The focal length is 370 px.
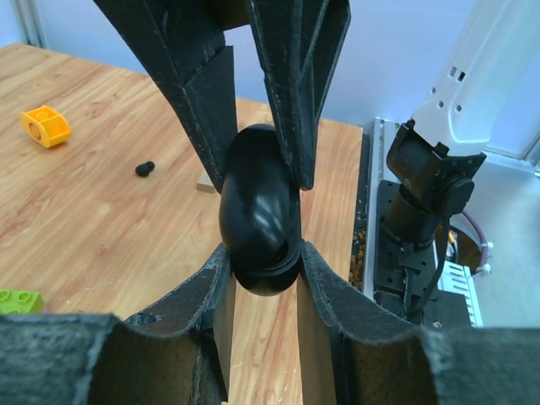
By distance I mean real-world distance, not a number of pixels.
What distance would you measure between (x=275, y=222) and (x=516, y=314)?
0.413 meters

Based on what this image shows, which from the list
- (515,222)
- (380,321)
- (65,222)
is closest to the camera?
(380,321)

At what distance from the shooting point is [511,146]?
66.5cm

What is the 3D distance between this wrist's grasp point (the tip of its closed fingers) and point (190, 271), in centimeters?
25.2

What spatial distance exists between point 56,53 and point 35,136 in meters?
0.322

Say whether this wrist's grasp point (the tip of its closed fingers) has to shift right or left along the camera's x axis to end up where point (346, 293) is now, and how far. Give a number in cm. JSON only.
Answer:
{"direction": "right", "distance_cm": 2.0}

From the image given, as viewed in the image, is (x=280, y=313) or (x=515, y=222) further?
(x=515, y=222)

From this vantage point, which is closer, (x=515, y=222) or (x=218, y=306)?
(x=218, y=306)

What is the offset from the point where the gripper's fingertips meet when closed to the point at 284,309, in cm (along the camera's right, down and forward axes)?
(1.5, 8.8, 21.4)

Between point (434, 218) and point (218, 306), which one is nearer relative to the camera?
point (218, 306)

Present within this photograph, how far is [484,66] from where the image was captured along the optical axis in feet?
0.976

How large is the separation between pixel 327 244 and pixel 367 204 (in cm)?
11.1

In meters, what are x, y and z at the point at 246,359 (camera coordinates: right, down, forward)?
(-0.020, 0.139, 0.319)

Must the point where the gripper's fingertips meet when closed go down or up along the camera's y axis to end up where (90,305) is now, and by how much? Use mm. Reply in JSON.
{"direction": "down", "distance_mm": 77}

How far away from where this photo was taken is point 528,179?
2.042 ft

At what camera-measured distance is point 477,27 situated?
0.972 feet

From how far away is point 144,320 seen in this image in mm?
72

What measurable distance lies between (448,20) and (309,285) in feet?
2.057

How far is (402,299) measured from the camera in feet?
1.289

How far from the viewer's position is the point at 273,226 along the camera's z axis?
0.365 feet

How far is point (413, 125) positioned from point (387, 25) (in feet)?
1.040

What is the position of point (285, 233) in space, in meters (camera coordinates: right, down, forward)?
(0.005, 0.010, 0.116)

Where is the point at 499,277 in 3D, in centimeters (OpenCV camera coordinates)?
(28.1, 9.1, 43.9)

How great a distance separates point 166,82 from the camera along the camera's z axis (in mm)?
121

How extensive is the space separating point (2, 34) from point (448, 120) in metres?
0.812

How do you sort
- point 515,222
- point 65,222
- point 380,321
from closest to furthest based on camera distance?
point 380,321, point 65,222, point 515,222

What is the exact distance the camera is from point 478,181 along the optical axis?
59.3 centimetres
